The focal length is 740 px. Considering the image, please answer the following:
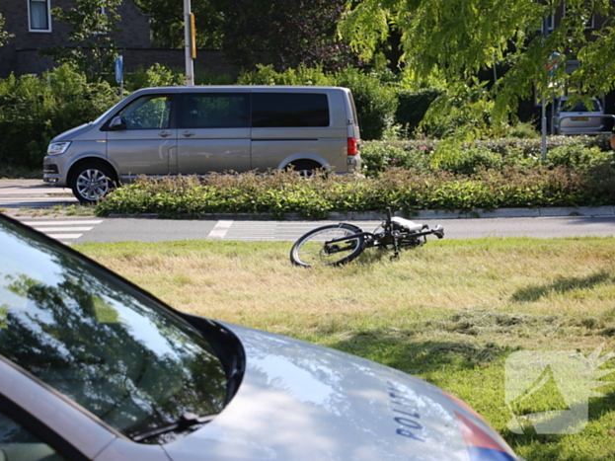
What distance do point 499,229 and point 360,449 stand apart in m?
9.91

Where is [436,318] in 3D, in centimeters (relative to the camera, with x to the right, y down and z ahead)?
(107, 72, 605)

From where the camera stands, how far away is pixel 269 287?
7.39 m

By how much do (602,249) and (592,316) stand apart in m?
3.29

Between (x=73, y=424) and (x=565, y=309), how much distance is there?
17.2ft

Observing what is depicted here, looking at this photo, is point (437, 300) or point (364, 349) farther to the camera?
point (437, 300)

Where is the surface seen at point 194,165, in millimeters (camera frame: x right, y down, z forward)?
(-2265, -1311, 14817)

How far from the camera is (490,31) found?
6.07 metres

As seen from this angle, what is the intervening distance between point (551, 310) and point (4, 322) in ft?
16.4

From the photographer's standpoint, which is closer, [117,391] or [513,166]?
[117,391]

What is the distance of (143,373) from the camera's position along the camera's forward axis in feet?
7.27

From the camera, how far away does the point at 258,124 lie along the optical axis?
15.0 m

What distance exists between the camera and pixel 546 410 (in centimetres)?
412

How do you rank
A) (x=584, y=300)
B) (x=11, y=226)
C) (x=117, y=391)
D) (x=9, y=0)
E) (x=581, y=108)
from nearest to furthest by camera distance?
(x=117, y=391) → (x=11, y=226) → (x=584, y=300) → (x=581, y=108) → (x=9, y=0)

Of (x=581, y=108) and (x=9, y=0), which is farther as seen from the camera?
(x=9, y=0)

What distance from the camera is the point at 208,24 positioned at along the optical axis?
37858 millimetres

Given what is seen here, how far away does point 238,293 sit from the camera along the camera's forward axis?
7108mm

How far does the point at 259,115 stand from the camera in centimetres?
1505

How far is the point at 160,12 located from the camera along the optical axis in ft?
141

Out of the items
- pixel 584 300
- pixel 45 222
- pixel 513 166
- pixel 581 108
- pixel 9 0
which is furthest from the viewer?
pixel 9 0

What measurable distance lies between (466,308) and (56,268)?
4461 mm

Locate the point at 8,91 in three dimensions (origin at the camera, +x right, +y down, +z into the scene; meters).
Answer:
(-9.48, -4.41, 23.38)

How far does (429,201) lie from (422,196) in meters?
0.17
